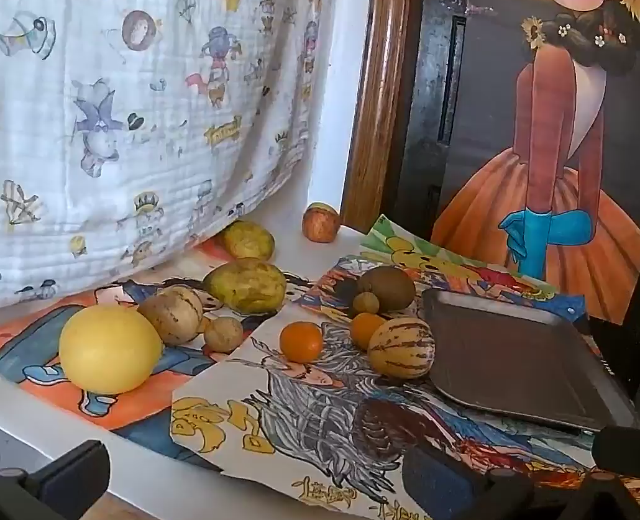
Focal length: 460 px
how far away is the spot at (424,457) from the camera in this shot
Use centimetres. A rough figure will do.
12 centimetres
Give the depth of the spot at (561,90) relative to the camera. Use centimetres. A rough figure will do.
97 centimetres
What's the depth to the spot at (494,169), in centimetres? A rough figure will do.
104 centimetres
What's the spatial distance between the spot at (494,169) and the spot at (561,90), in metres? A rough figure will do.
0.28 metres
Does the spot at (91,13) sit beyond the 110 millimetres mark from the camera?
yes
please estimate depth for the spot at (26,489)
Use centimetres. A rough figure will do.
8 centimetres
